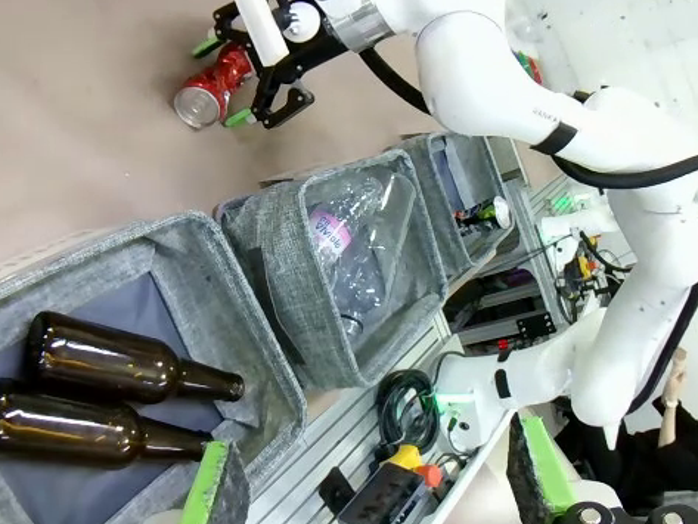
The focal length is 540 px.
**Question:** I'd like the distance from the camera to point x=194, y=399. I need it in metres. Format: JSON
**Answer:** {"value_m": 0.459}

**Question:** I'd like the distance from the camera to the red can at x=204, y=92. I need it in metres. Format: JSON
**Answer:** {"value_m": 0.517}

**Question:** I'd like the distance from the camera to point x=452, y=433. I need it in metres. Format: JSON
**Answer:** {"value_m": 1.012}

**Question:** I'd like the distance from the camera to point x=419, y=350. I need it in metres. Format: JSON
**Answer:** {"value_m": 1.061}

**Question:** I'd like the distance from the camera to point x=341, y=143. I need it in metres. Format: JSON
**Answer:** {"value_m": 0.771}

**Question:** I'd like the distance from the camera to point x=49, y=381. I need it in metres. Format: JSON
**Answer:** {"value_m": 0.338}

